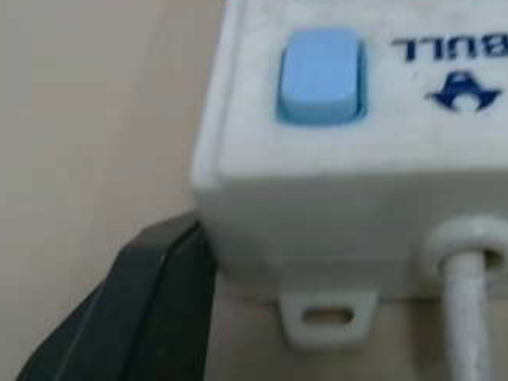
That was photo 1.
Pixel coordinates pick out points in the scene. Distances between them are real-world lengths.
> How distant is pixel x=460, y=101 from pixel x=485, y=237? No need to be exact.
2cm.
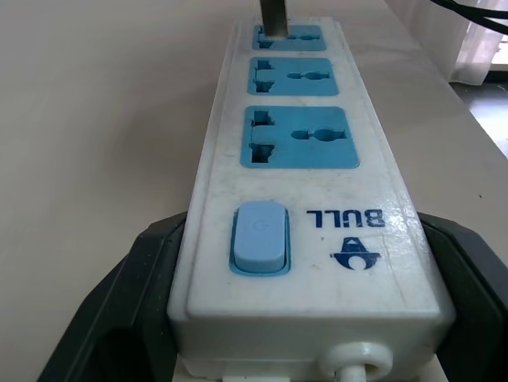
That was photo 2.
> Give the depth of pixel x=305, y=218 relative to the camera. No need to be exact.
8cm.
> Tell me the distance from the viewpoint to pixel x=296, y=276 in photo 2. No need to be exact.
7cm.
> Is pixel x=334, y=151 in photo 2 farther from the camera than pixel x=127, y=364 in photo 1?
Yes.
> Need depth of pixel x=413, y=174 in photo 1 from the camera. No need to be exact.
8cm.
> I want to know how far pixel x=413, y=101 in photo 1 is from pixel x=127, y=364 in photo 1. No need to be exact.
5cm.
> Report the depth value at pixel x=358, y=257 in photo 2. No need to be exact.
8cm.
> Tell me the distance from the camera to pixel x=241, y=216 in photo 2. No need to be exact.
8cm.
